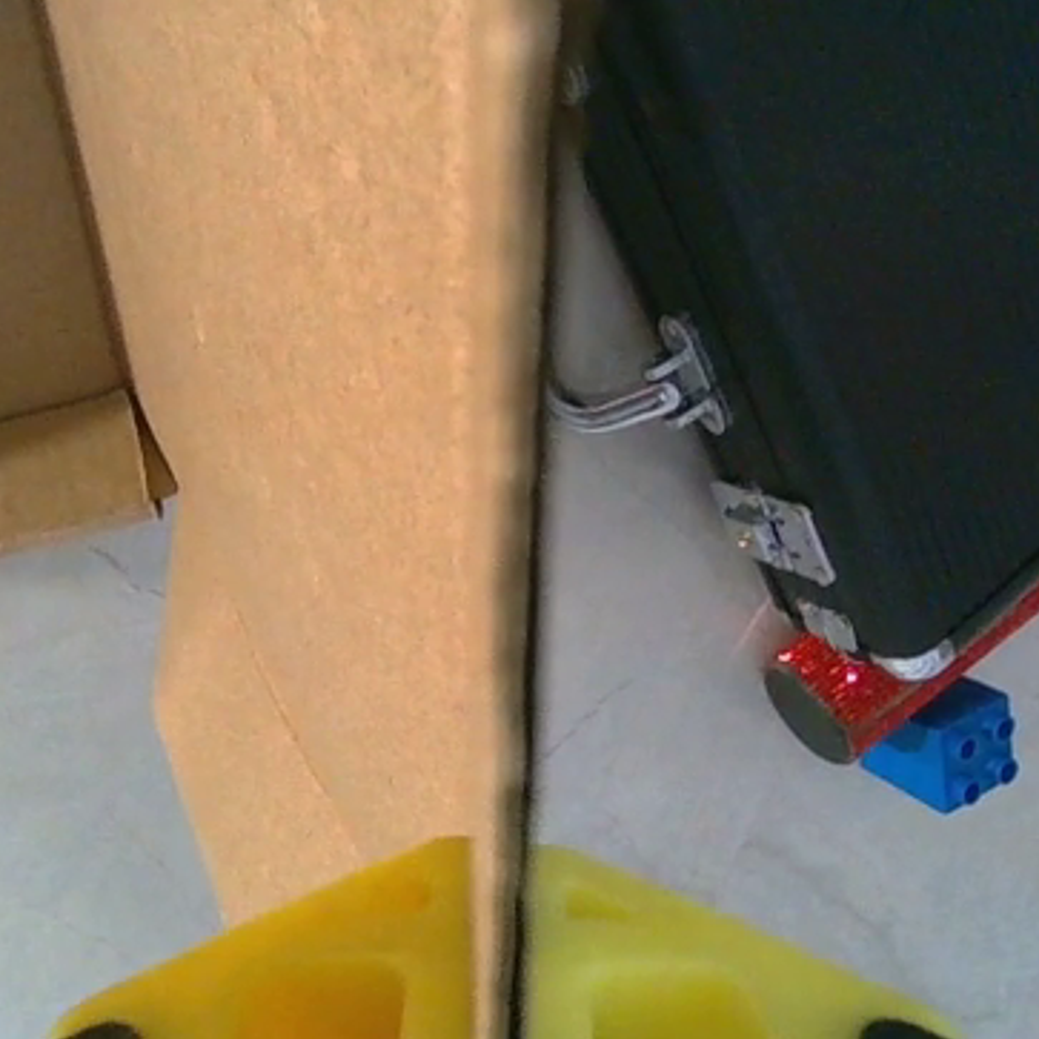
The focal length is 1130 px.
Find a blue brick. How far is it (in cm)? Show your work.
Location: (945, 757)
Edges: (906, 792), (1009, 710)
Size in pixels = sqrt((1009 - 906)^2 + (792 - 710)^2) = 132 px
Real size: about 4.2 cm
Depth = focal length * real size / size in pixels = 1130 * 4.2 / 132 = 36.0 cm
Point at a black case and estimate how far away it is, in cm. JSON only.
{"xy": [954, 113], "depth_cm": 26.8}
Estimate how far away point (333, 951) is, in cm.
7.3
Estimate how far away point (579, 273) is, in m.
0.304
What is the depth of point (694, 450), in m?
0.335
